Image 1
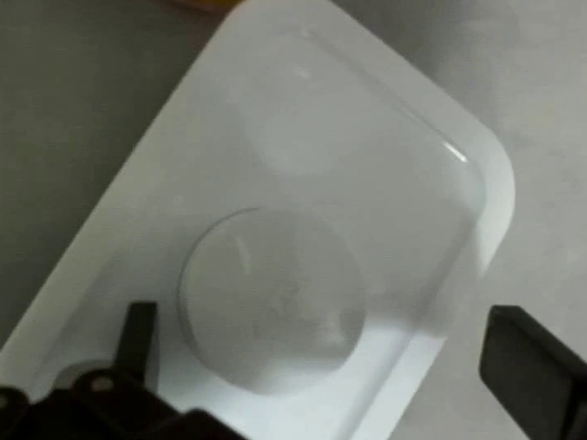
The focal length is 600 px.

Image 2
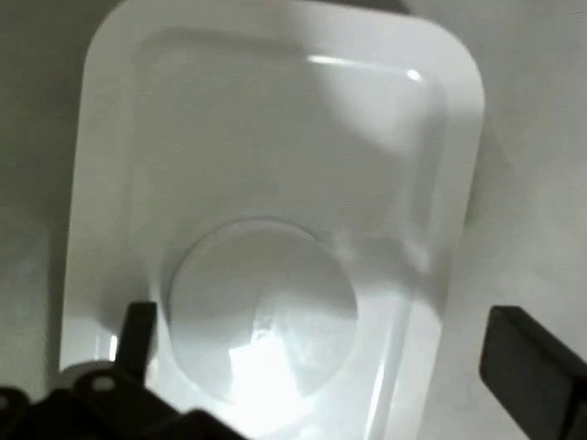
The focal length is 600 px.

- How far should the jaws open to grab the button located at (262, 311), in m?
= 0.058
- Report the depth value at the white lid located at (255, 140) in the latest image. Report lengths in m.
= 0.183
